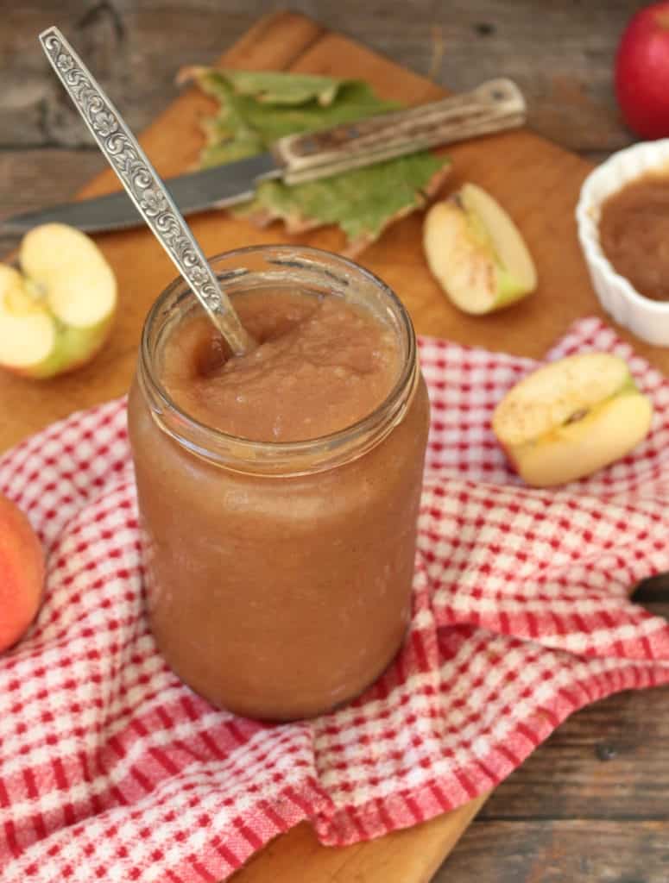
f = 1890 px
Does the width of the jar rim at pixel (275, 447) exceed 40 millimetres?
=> yes
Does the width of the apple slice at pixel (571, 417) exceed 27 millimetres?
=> yes
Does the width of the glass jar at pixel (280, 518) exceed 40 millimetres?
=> yes
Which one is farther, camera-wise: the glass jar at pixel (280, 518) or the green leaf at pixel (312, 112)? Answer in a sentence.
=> As for the glass jar at pixel (280, 518) and the green leaf at pixel (312, 112), the farther away is the green leaf.
